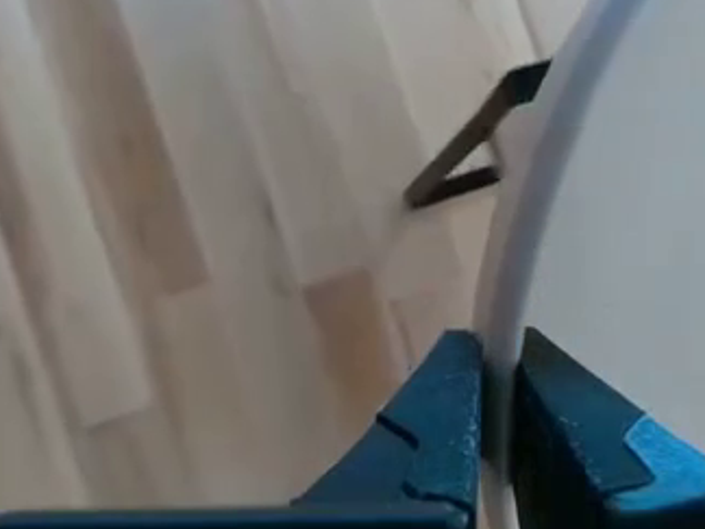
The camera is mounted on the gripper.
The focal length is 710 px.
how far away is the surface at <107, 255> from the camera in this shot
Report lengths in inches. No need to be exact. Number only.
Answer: 15
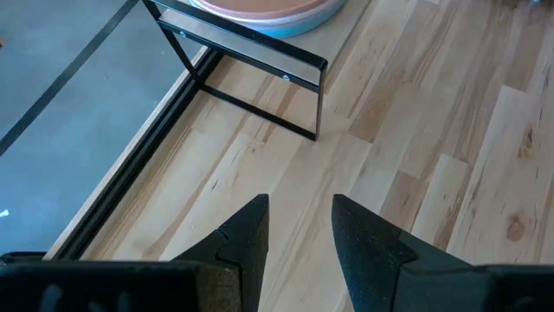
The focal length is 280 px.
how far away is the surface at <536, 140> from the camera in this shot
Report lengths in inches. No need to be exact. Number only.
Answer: 15
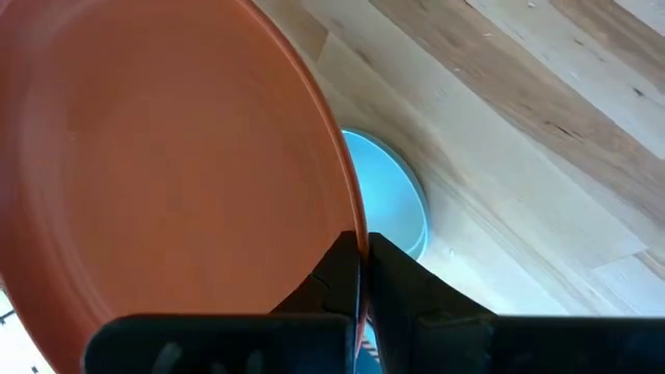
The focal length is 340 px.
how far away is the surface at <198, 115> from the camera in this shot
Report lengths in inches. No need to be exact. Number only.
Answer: 5
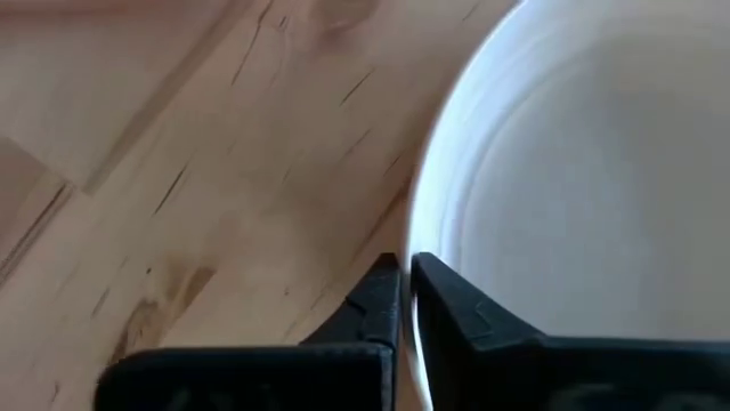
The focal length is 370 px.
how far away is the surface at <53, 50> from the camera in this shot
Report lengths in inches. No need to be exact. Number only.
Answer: 4
